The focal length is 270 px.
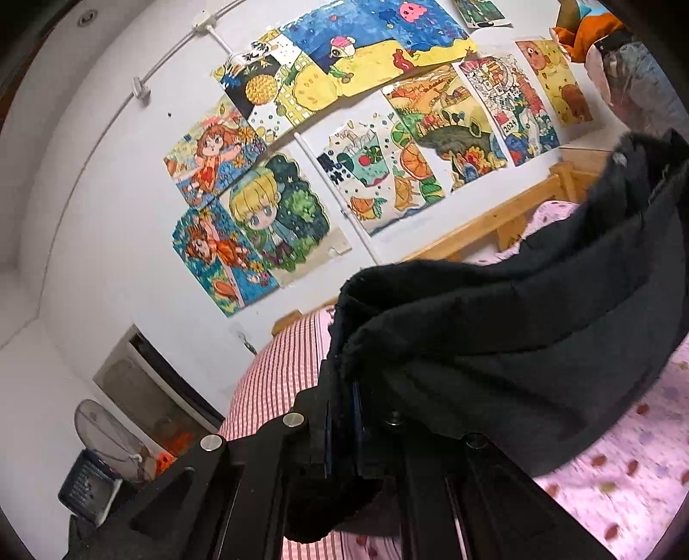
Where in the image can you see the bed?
[625, 457]

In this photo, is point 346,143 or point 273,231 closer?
point 346,143

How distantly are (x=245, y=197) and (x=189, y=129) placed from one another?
0.322 meters

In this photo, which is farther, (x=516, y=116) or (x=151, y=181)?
(x=151, y=181)

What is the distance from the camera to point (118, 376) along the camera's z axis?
3.550ft

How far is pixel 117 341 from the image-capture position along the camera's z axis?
1.005m

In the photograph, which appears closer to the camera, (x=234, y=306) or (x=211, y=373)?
(x=234, y=306)

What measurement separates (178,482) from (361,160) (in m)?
0.754

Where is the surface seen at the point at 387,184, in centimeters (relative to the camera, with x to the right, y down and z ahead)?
(13.3, -31.8, 68.6)

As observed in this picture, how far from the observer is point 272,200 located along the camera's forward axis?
71.5cm

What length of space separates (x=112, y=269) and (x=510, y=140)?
1.580 metres

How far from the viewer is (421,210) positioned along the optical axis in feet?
2.339

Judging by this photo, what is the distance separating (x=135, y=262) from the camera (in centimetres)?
81.3

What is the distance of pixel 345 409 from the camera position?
0.268ft

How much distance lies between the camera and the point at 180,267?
0.819m

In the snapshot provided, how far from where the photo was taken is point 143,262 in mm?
814

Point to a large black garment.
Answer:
(517, 328)

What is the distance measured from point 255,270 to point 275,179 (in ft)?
0.958

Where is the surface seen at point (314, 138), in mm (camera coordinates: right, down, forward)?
(-71, -440, 634)
